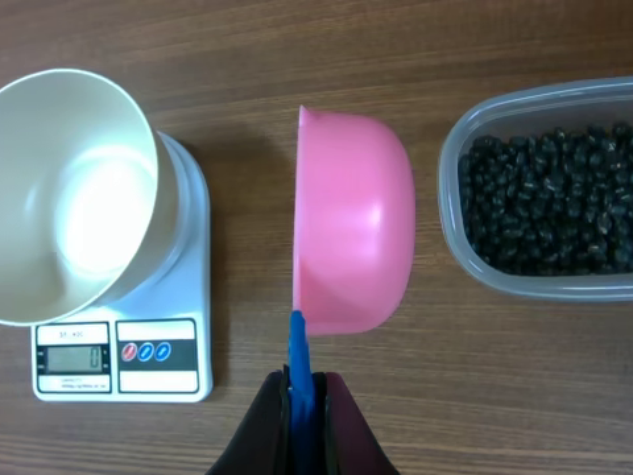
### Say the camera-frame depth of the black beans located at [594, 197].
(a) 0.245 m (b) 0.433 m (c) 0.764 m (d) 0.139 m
a

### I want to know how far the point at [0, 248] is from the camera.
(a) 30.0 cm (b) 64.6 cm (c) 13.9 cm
a

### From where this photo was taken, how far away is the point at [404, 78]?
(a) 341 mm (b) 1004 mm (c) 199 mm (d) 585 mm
a

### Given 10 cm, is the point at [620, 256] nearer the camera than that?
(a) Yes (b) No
b

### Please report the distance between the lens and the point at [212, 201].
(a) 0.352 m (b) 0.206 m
a

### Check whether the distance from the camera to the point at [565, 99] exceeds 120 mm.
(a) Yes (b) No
a

